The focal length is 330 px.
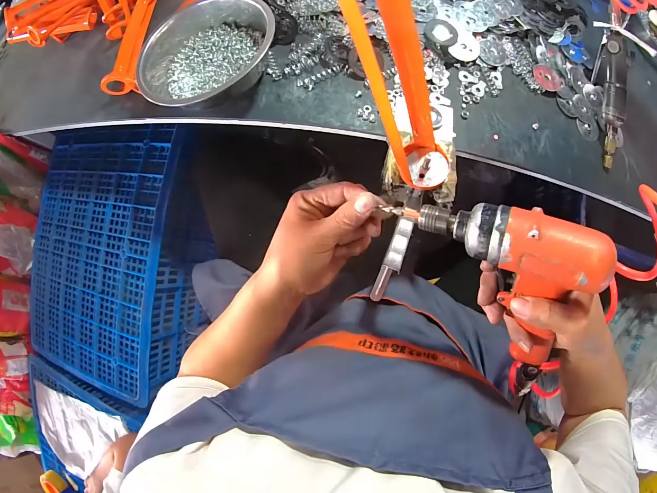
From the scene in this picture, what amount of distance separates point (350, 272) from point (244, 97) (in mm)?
306

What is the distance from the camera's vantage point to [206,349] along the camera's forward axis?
325 millimetres

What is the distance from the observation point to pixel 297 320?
430mm

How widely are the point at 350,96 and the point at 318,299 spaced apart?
279mm

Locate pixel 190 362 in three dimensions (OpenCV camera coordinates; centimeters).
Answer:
(-16.1, 13.5, 33.9)

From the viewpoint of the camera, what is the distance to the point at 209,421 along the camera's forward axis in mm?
206

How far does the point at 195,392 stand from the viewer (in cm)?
26.3

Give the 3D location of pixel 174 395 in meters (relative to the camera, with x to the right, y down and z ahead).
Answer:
(-0.146, 0.141, 0.262)

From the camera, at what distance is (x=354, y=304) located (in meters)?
0.421

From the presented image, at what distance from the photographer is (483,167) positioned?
864 millimetres

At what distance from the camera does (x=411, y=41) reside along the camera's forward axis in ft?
0.639

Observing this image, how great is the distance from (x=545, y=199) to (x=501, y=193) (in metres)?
0.185

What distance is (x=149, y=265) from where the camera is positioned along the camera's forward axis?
57.2 cm

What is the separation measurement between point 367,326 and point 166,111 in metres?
0.386

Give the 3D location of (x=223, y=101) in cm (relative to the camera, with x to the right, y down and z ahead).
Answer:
(-13.2, -18.4, 36.8)

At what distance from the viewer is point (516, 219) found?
0.583ft

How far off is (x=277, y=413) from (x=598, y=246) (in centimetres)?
25.5

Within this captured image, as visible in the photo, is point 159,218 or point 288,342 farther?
point 159,218

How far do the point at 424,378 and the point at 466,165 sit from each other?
2.527 ft
